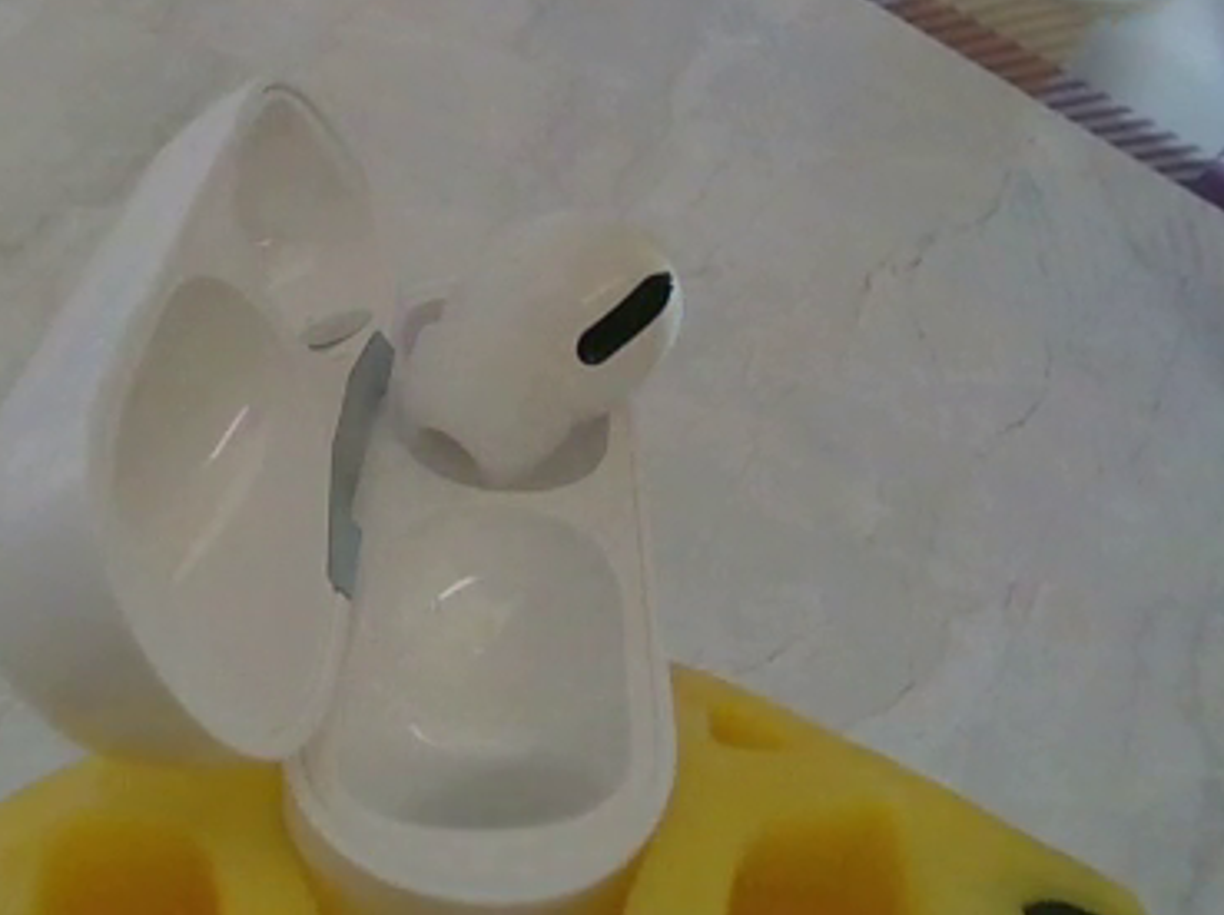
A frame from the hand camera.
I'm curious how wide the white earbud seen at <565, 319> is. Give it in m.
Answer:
0.014
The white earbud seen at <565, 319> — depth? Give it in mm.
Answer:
89
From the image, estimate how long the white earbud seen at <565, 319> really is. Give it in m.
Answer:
0.019
